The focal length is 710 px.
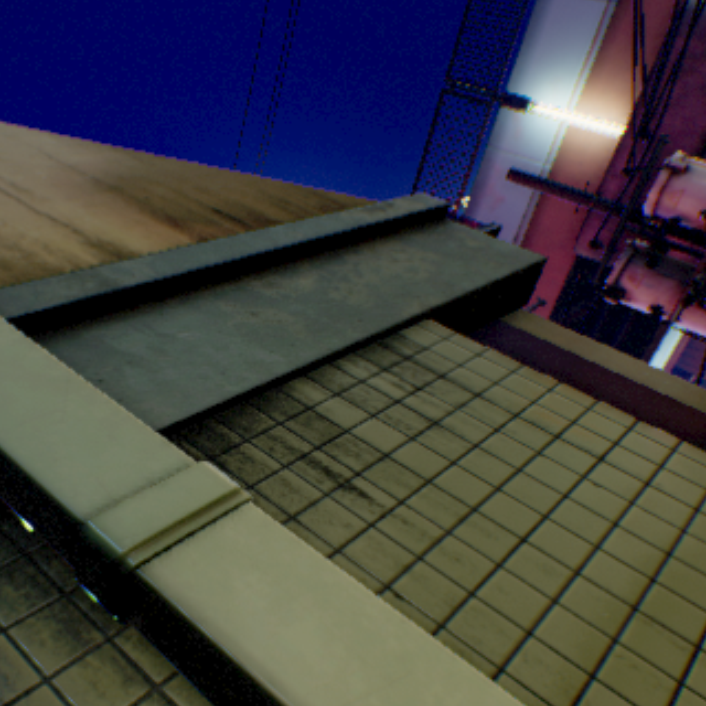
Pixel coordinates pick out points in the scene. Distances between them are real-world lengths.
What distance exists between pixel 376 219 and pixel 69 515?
259 centimetres

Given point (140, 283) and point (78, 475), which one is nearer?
point (78, 475)

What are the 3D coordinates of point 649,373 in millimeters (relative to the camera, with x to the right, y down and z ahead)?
(1297, 119, 3466)

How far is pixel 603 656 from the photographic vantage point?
154 centimetres

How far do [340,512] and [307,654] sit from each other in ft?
2.30

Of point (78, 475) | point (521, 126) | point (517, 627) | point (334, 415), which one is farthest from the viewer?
point (521, 126)

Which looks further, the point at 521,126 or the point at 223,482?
the point at 521,126

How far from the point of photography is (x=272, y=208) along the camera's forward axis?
3693mm

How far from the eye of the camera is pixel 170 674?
1201 mm

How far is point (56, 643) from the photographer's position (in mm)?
1186

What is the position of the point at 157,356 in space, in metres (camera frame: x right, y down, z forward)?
(-0.60, 0.01, 2.09)

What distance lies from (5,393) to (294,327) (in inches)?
47.8

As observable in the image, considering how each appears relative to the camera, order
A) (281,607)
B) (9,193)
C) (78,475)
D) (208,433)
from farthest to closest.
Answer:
(9,193), (208,433), (78,475), (281,607)

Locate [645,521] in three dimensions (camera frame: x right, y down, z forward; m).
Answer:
(0.77, 0.47, 2.03)

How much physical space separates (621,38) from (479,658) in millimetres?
14583

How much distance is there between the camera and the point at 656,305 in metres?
10.0

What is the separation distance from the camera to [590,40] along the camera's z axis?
1426 centimetres

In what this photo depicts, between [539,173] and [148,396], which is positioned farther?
[539,173]

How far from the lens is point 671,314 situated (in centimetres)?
993

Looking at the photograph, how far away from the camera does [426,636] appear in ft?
3.70

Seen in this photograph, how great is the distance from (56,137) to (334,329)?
2.47 meters

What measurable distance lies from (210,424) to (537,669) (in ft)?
3.27

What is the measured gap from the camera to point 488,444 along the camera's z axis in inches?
85.9
